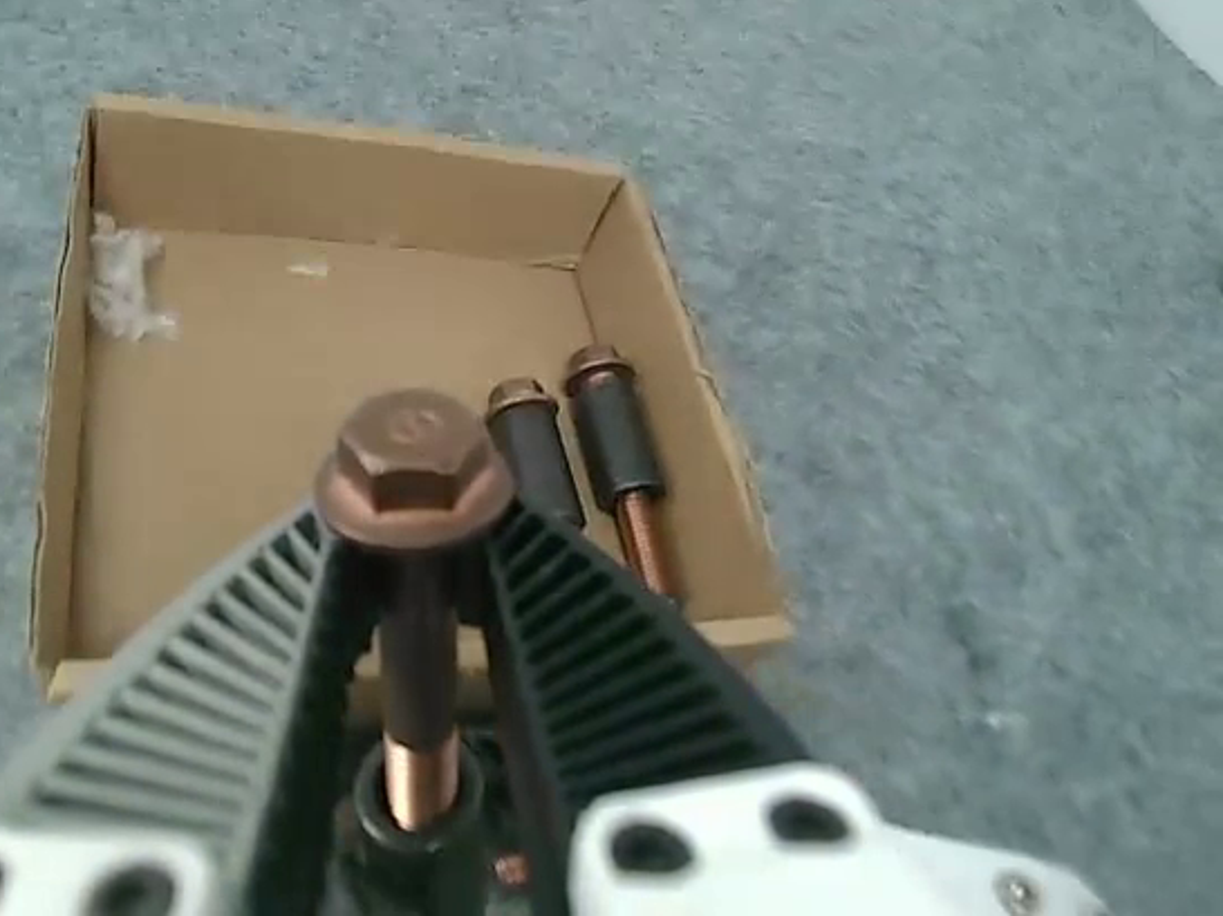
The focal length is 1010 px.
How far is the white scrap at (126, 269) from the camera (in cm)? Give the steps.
Physical size ≈ 3.1 cm
Edges: (121, 226), (136, 341)
Size in pixels = √((136 - 121)² + (341 - 226)²) = 116 px
Depth = focal length × physical size / size in pixels = 1010 × 3.1 / 116 = 27.0 cm
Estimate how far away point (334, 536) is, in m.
0.109
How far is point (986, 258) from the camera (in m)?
0.405
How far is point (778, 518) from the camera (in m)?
0.290
